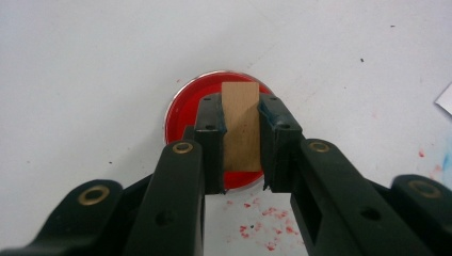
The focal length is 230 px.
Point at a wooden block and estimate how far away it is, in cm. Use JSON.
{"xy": [239, 92], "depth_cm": 10.3}
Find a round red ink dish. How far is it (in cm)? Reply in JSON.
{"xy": [205, 85], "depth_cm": 15.5}
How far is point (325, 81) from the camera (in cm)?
16.5
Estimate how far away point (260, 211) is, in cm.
15.3
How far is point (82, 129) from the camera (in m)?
0.168
